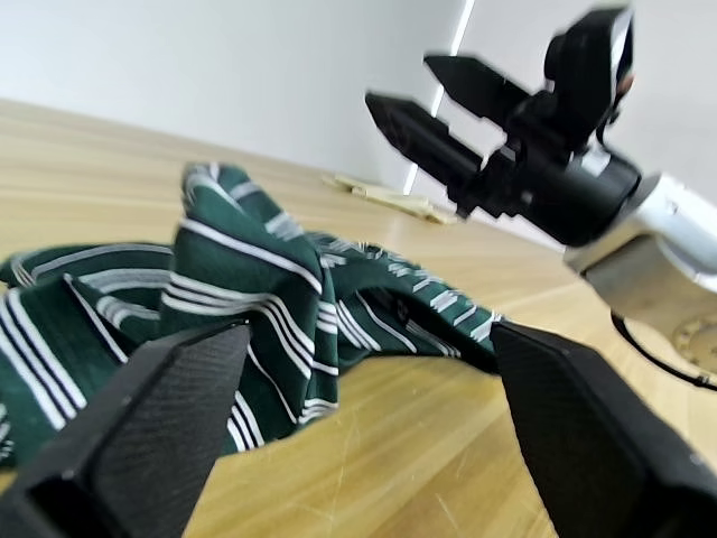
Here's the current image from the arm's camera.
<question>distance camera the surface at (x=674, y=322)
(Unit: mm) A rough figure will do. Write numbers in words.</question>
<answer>one hundred sixty-five millimetres</answer>
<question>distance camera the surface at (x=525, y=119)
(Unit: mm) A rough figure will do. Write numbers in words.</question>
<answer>one hundred seventy-two millimetres</answer>
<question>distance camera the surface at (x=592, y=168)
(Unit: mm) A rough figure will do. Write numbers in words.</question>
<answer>one hundred seventy-one millimetres</answer>
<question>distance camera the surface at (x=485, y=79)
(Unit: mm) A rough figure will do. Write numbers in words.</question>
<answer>two hundred twenty-six millimetres</answer>
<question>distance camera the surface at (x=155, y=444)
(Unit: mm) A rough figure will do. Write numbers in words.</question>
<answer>fifty-eight millimetres</answer>
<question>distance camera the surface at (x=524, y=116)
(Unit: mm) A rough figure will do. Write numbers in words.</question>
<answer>one hundred seventy-two millimetres</answer>
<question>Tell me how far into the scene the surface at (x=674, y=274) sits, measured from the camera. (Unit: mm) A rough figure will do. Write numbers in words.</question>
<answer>one hundred fifty-three millimetres</answer>
